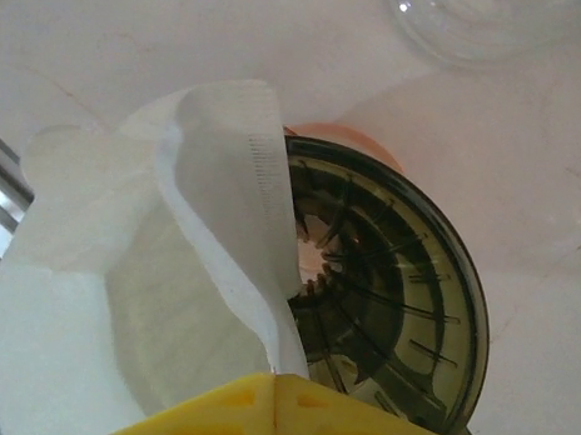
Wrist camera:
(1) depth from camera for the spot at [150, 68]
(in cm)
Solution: 28.3
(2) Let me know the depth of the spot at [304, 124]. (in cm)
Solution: 27.8
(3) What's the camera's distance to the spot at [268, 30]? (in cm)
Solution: 27.1
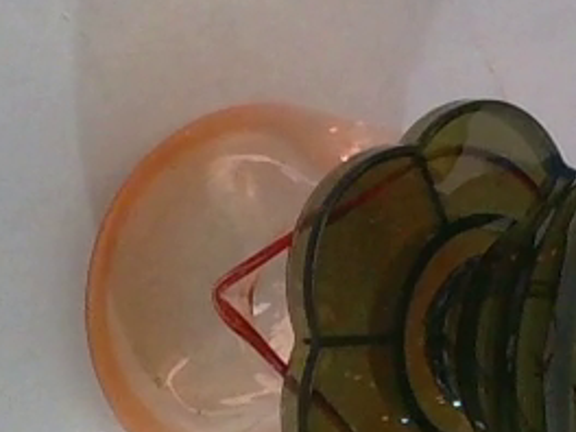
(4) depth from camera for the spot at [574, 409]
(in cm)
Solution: 10.0
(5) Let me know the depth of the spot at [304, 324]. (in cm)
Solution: 15.6
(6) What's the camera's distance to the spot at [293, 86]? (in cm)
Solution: 26.0
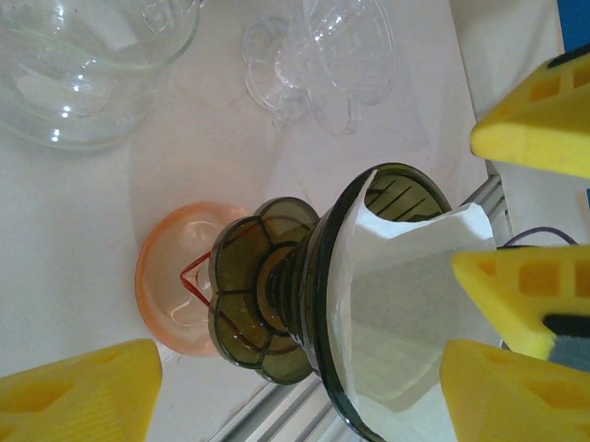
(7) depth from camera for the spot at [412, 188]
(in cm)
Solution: 16.0
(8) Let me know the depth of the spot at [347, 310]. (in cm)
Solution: 11.0
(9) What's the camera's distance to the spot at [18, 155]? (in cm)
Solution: 19.5
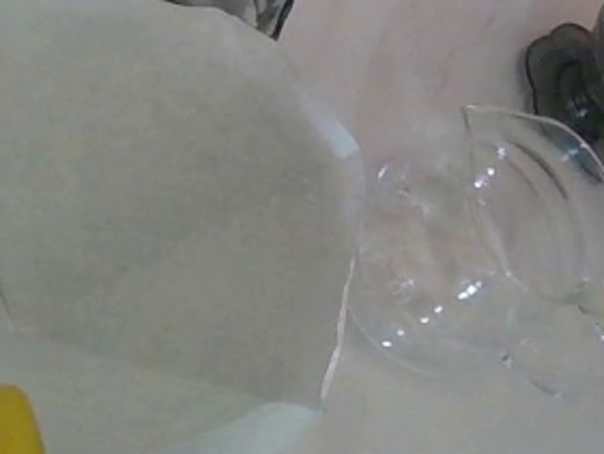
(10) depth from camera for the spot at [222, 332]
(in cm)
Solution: 19.1
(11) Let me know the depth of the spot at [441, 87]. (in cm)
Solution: 43.6
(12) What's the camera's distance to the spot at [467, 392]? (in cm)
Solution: 39.3
